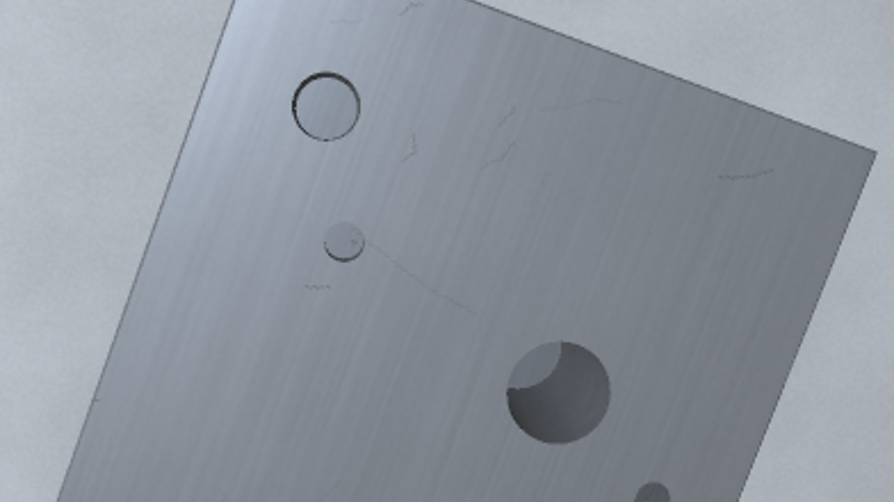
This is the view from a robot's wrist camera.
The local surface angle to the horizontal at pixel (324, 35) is 0 deg.
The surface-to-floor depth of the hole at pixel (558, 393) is 3.1 cm.
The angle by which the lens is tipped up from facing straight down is 10 deg.
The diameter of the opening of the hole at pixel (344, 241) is 0.6 cm.
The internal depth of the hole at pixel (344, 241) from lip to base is 0.4 cm.
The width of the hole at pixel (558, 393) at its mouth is 1.6 cm.
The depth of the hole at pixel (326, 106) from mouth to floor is 1.7 cm.
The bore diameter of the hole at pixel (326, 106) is 1.0 cm.
